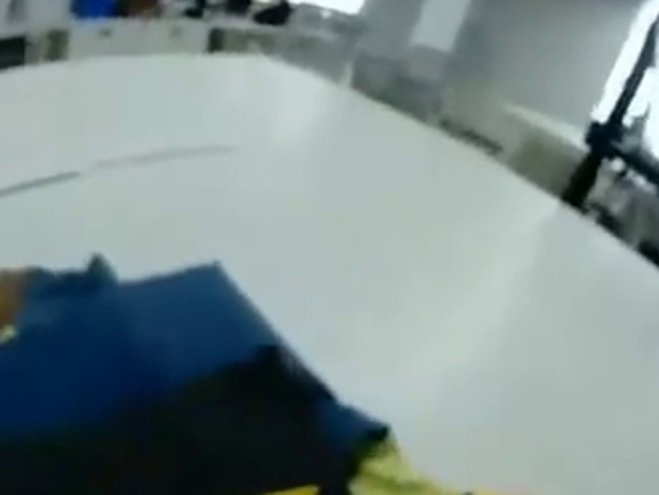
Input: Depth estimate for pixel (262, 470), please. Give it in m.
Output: 0.134 metres.
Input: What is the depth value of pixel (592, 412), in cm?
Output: 20.8 centimetres.
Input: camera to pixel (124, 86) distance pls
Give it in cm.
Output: 55.5 centimetres.
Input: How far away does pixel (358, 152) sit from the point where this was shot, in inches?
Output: 19.5 inches.
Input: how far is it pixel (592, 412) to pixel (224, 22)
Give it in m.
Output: 2.558 metres.
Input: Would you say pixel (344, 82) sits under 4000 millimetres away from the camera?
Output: Yes.
